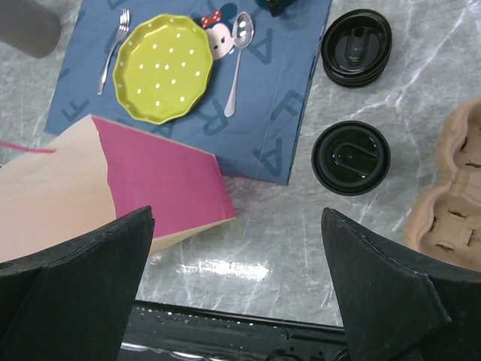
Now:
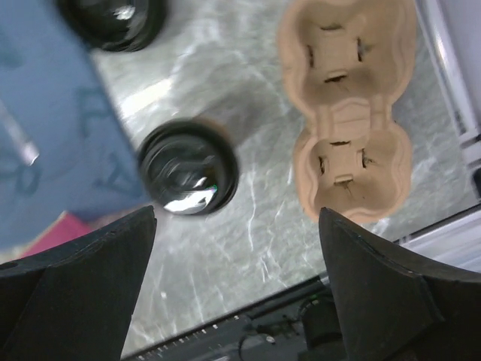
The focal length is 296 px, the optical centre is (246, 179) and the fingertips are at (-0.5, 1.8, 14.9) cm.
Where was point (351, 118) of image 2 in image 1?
out of view
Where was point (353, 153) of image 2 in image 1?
[463, 229]
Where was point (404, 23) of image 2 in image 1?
out of view
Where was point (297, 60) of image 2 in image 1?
[461, 131]
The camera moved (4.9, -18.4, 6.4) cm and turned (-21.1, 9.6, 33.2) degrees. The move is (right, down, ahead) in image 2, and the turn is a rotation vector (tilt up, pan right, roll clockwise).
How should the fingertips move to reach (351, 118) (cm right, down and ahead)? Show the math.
Same point in image 1: out of view, so can't triangulate
Depth ≈ 25.6 cm
Right of the camera = (x − centre x) × depth ÷ focal length = (351 − 246) × 25.6 ÷ 296 = 9.1 cm
Down from the camera = (y − centre y) × depth ÷ focal length = (118 − 179) × 25.6 ÷ 296 = -5.3 cm
Offset = (right, down, depth) − fingertips = (9.1, -5.3, 25.6) − (-0.5, 1.8, 14.9) = (9.6, -7.1, 10.7) cm
Would the fingertips close on that exact spot? no
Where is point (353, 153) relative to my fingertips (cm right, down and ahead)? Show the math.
Same point in image 1: (463, 229)
Lens distortion: small
Corrected for the turn = (463, 229) rotated by (21.1, -9.6, -33.2) degrees = (371, 13)
Shift in y = 13 − 153 = -140 px
Pixels from centre = 13 − 179 = -166 px
Depth = (focal length × move down − pixels from centre × move ahead) ÷ shift = (296 × (-18.4) − (-166) × 6.4) ÷ (-140) = (-5446.4 − (-1062.4)) ÷ (-140) = -4384 ÷ (-140) = 31.3 cm
Right of the camera = (x − centre x) × depth ÷ focal length = (353 − 246) × 31.3 ÷ 296 = 11.3 cm
Down from the camera = (y − centre y) × depth ÷ focal length = (153 − 179) × 31.3 ÷ 296 = -2.7 cm
Offset = (right, down, depth) − fingertips = (11.3, -2.7, 31.3) − (-0.5, 1.8, 14.9) = (11.8, -4.5, 16.4) cm
Would the fingertips close on that exact spot? no
